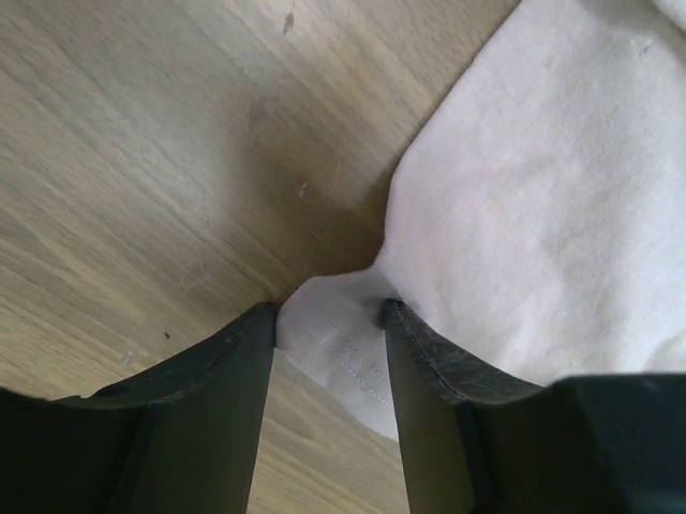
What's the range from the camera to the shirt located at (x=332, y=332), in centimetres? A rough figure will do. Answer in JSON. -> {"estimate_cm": 16}
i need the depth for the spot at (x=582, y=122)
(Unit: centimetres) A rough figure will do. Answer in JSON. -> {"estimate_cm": 14}
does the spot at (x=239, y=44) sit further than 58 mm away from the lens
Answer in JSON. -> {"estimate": true}
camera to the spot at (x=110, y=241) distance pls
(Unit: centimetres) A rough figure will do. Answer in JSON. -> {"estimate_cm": 14}
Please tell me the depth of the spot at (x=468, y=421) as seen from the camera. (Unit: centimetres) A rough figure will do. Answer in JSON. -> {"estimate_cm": 5}
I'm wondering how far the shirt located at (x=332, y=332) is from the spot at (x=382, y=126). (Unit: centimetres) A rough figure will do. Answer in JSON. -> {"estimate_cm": 8}
